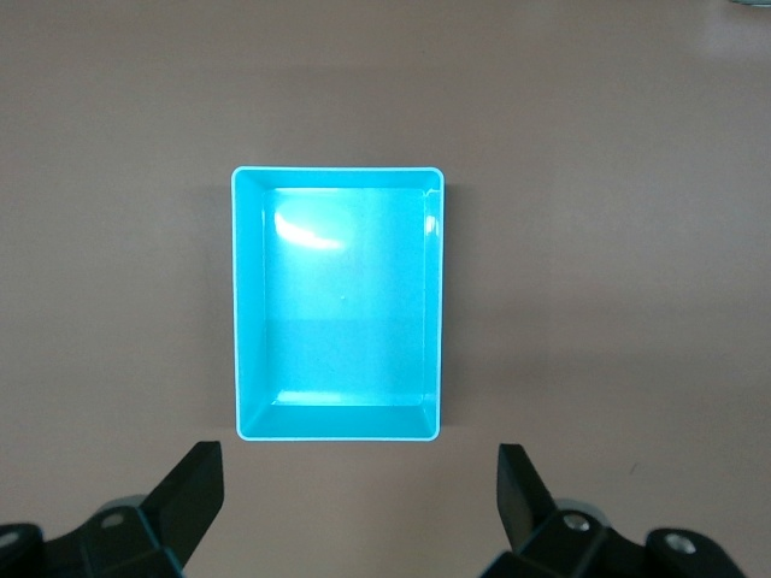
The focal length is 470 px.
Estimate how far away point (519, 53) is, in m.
0.619
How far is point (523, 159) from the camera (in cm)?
63.1
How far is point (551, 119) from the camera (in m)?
0.627
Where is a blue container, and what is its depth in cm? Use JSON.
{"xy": [339, 246], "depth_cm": 63.5}
